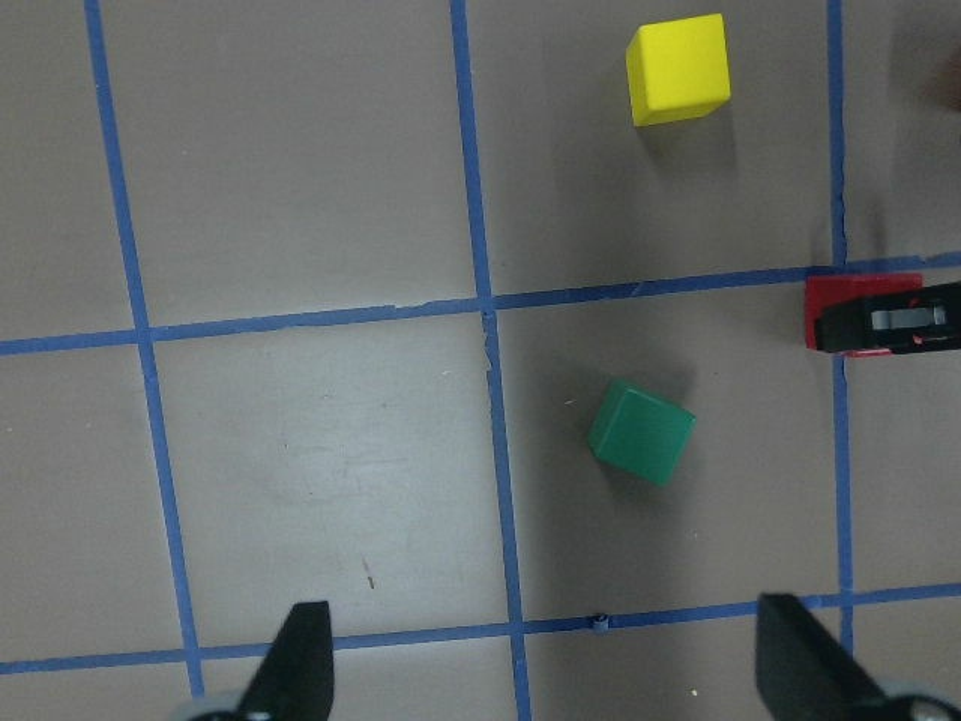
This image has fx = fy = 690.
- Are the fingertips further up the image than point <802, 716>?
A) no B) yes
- B)
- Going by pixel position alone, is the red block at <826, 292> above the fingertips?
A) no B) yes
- B)
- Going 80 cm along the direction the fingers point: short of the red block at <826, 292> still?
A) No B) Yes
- A)
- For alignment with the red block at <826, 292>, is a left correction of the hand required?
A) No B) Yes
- A)
